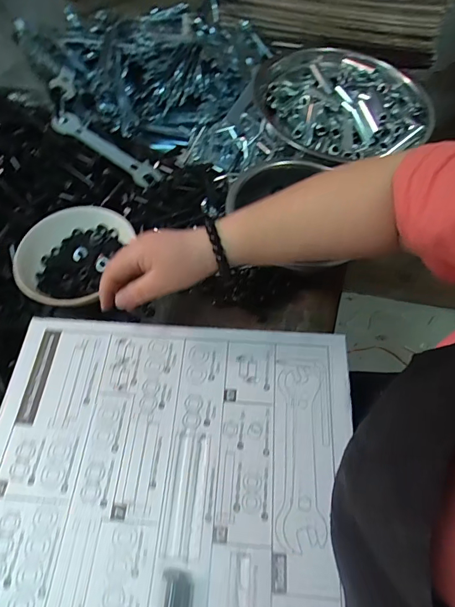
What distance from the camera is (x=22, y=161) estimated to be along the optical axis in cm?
53.9

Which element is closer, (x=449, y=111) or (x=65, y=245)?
(x=65, y=245)

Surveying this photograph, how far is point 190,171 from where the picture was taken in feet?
1.775

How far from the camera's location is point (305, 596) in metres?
0.323

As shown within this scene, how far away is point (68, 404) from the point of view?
405 mm

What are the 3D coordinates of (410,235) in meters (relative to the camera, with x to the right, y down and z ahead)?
(0.153, -0.057, 0.349)

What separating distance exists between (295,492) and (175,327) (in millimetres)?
199

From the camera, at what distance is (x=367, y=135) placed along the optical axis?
0.617m

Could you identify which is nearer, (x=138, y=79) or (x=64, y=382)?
(x=64, y=382)

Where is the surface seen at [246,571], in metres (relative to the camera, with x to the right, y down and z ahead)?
(0.015, 0.213, 0.331)

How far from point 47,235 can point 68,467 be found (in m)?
0.284

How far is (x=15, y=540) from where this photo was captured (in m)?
0.344

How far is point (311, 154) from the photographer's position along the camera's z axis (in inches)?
21.54

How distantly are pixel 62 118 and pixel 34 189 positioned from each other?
0.105 metres

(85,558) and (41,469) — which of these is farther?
(41,469)

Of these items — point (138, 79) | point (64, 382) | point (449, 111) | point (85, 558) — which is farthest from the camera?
point (449, 111)

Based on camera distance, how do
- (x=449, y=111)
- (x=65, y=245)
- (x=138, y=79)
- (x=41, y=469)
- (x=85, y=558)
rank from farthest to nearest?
1. (x=449, y=111)
2. (x=138, y=79)
3. (x=65, y=245)
4. (x=41, y=469)
5. (x=85, y=558)

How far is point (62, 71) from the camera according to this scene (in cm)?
64.8

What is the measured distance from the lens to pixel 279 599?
0.322 meters

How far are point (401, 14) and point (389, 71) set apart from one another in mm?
159

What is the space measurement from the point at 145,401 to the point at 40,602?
0.172 m

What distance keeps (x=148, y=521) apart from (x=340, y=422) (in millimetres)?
191

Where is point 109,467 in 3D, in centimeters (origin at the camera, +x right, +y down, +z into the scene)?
(-10.5, 14.7, 37.4)
